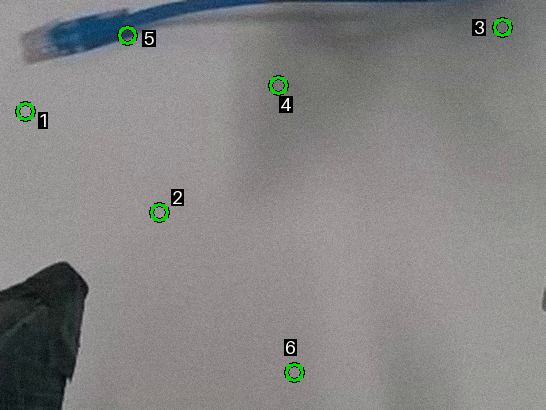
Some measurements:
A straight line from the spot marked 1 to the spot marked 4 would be 9 cm long.
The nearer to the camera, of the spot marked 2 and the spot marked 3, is the spot marked 2.
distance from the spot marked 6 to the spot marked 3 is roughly 15 cm
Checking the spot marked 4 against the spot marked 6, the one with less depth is the spot marked 6.
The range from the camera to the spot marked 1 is 27 cm.
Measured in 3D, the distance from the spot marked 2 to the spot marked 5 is 9 cm.
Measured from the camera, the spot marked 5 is 29 cm away.
